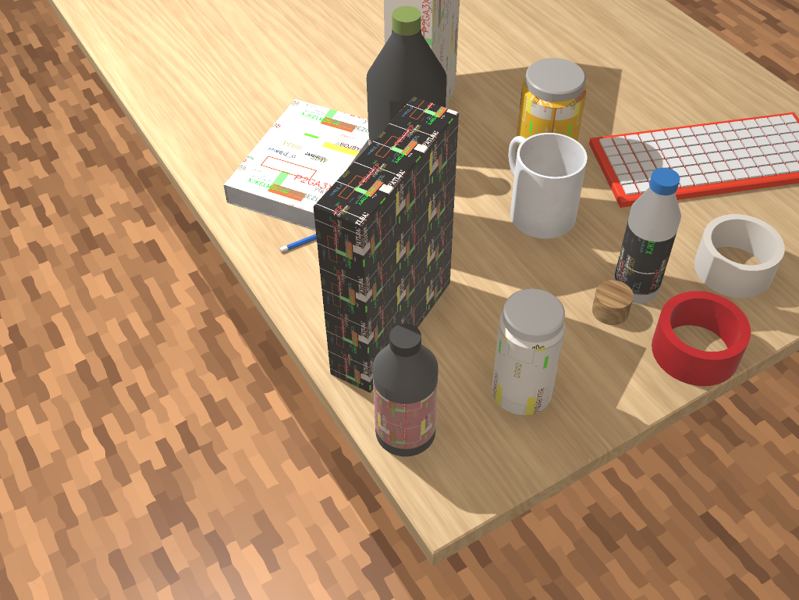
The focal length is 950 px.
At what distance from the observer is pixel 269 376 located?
6.340 feet

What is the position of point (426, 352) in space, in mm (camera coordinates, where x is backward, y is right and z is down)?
(-917, 26, 51)

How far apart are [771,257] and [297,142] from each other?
0.62 meters

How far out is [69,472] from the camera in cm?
179.0

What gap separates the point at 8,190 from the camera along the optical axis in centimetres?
230.2

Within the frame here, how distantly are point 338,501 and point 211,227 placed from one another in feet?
2.34

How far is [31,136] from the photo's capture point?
95.83 inches

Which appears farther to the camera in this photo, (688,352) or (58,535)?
(58,535)

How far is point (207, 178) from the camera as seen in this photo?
1.28 metres

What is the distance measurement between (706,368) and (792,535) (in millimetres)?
840

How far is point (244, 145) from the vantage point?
4.340 ft

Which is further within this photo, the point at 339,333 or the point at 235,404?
the point at 235,404

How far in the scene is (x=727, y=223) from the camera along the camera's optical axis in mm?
1158

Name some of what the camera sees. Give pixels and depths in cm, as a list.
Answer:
- cylinder [612,302]: 109.1 cm
- keyboard [703,157]: 127.5 cm

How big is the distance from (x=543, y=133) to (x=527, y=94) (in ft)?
0.18

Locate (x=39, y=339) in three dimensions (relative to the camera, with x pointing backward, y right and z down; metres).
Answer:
(-2.000, -0.758, 0.083)

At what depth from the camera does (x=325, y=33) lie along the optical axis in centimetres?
150.0

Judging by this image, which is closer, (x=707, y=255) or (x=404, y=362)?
(x=404, y=362)
